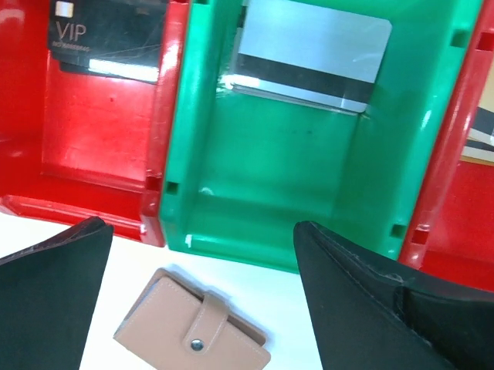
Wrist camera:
If the robot picked up the green bin @ 278,163, which horizontal direction would it need to carry it to reach the card holder @ 181,331?
(A) right
(B) left
Answer: (B) left
To place the green bin @ 278,163 at the card holder @ 181,331, would a person move it down or up in the picture?
(A) up
(B) down
Answer: (B) down
